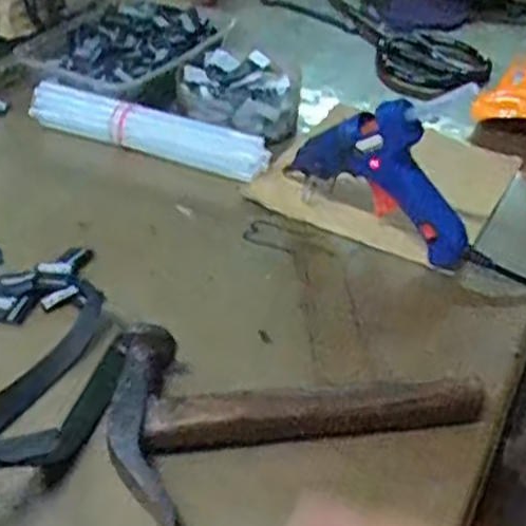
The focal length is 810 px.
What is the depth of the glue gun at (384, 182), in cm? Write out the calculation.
Edges: (299, 147), (468, 249)
Real size ~ 12.6 cm
Apparent size = sqrt((468 - 299)**2 + (249 - 147)**2) = 197 px
Depth = focal length * real size / apparent size = 810 * 12.6 / 197 = 51.8 cm
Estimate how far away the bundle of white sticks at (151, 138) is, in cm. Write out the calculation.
Edges: (32, 99), (269, 164)
Real size ~ 18.2 cm
Apparent size = sqrt((269 - 32)**2 + (164 - 99)**2) = 246 px
Depth = focal length * real size / apparent size = 810 * 18.2 / 246 = 59.9 cm
